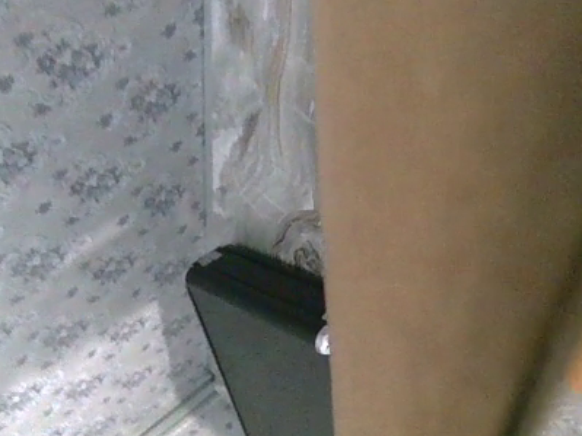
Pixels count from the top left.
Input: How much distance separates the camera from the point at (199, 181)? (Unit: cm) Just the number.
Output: 60.0
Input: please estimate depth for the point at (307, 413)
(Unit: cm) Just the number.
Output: 49.5
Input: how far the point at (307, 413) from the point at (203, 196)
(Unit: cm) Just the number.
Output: 25.3
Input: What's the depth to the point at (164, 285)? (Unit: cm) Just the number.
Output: 66.9
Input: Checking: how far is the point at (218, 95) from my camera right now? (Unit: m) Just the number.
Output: 0.482
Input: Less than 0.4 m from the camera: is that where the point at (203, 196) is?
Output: no
